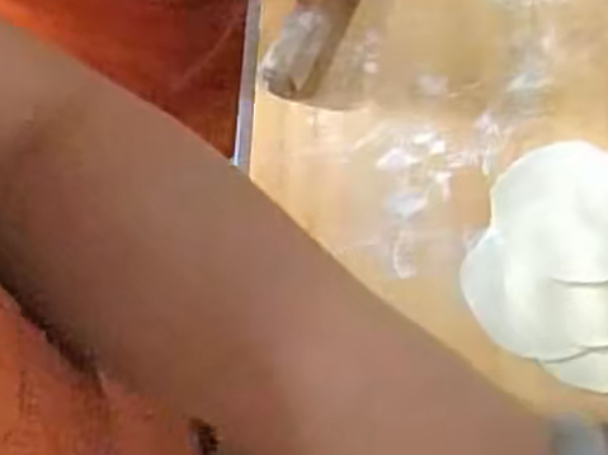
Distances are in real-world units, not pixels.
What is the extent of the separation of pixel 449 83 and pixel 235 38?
0.754 ft

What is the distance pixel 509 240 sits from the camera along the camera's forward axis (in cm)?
47.4

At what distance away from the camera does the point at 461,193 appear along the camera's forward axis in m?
0.498

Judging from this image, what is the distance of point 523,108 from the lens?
520mm

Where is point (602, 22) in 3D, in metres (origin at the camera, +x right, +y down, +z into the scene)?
(0.180, -0.123, 0.539)

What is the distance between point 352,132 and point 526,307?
0.141 m

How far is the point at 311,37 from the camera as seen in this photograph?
52.2 cm

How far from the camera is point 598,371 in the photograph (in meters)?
0.453

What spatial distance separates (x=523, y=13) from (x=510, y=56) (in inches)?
1.30

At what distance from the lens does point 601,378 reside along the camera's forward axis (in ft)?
1.482

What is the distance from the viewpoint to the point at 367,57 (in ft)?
1.793

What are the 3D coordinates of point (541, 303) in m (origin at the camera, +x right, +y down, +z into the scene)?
(0.118, 0.038, 0.457)

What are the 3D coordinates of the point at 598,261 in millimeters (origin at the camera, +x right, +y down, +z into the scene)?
(149, 17, 463)

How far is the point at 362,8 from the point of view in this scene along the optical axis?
0.557 m

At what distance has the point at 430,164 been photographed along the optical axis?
0.510m

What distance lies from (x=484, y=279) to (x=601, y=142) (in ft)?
0.369

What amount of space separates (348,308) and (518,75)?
0.288 m

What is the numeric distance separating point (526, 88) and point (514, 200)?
78mm
